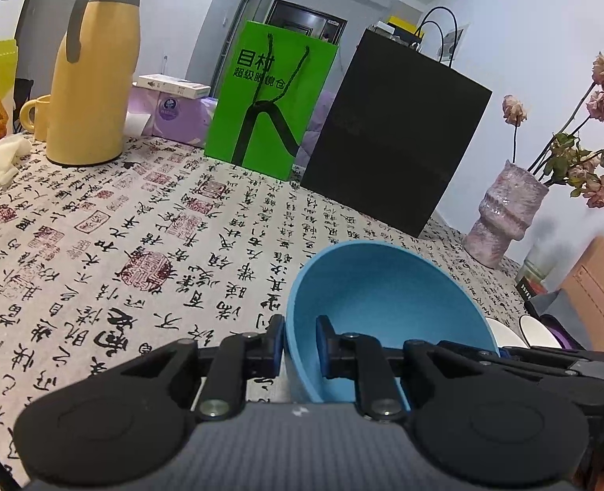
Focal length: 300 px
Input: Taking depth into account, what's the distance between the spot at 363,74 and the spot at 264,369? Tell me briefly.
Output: As the crow flies, the spot at 363,74 to the spot at 264,369 is 51.6 centimeters.
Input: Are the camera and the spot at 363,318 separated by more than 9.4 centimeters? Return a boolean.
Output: true
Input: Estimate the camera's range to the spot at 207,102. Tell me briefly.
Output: From the viewpoint of this photo, the spot at 207,102 is 51.2 centimeters away.
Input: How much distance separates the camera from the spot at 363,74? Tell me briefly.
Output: The depth of the spot at 363,74 is 45.5 centimeters.
